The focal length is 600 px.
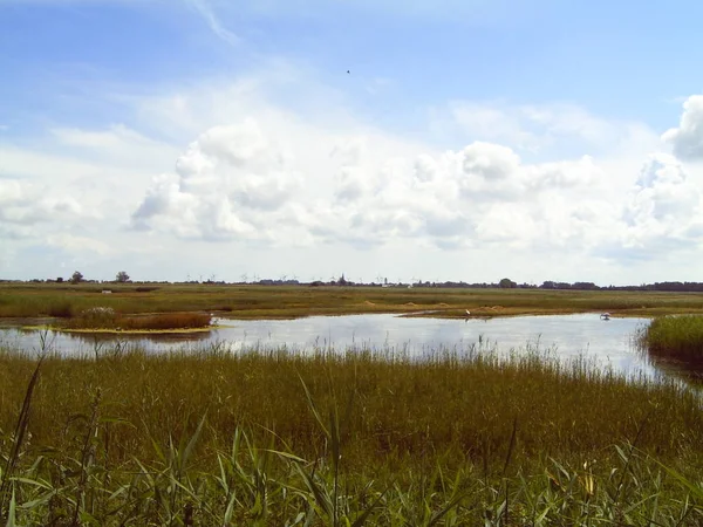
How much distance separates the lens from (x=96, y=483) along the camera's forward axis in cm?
321

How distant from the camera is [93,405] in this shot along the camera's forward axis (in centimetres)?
227

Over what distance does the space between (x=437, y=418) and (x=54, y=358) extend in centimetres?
899

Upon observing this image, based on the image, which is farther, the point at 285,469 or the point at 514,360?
the point at 514,360

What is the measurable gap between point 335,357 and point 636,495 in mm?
10159

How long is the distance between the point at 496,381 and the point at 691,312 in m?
38.8

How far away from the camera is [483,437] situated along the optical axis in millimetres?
8125

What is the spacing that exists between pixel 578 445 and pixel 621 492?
5145mm

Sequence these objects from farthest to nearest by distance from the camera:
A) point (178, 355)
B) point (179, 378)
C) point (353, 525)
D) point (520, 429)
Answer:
point (178, 355), point (179, 378), point (520, 429), point (353, 525)

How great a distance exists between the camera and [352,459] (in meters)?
6.16

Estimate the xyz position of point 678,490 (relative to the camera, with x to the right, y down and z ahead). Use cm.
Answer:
(295, 204, 542)

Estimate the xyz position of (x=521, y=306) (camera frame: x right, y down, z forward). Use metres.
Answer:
(16.27, 4.08, 57.38)

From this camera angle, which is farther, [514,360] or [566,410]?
[514,360]

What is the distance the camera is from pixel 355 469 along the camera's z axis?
212 inches

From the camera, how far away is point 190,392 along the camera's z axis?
30.7 feet

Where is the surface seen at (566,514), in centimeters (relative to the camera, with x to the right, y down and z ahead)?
(117, 137, 328)

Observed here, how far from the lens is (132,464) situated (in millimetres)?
5840

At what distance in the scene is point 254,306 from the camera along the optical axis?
4991 centimetres

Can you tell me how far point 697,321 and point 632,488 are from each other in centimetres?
2455

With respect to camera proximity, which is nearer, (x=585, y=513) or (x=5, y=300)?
(x=585, y=513)

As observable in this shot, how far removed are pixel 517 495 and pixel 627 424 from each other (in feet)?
22.4

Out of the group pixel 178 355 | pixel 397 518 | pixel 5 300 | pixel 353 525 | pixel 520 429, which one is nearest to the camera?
pixel 353 525

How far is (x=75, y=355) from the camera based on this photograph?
52.6ft
